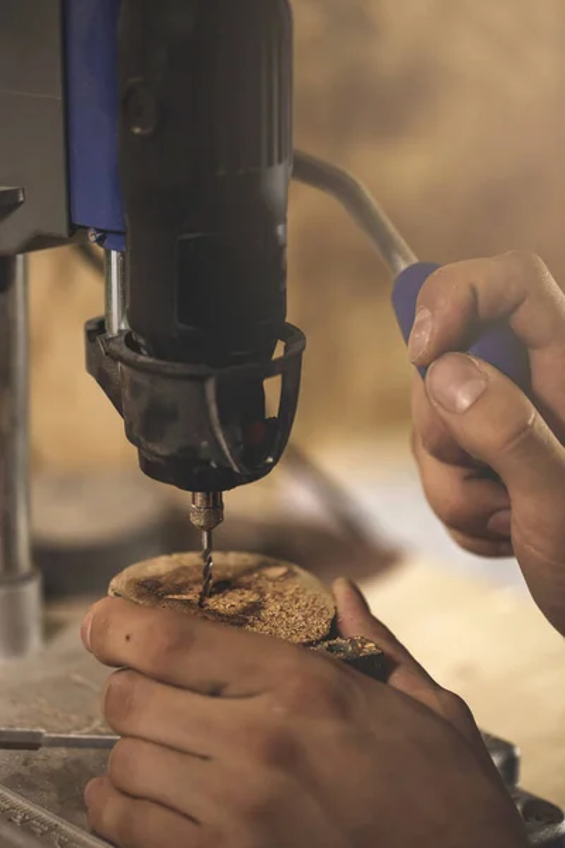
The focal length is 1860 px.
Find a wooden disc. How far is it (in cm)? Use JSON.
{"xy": [236, 594], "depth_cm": 64.4}
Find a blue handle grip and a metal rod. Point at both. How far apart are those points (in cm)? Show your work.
Blue handle grip: pixel (483, 348), depth ≈ 67.6 cm
Metal rod: pixel (356, 208), depth ≈ 72.6 cm
Offset across the image ≈ 7.2 cm
Depth offset = 72.6 - 67.6 = 5.0 cm
Total distance = √(offset across the image² + depth offset²) = √(7.2² + 5.0²) = 8.8 cm
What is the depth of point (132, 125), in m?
0.545
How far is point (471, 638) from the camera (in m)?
0.853
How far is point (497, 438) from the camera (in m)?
0.641
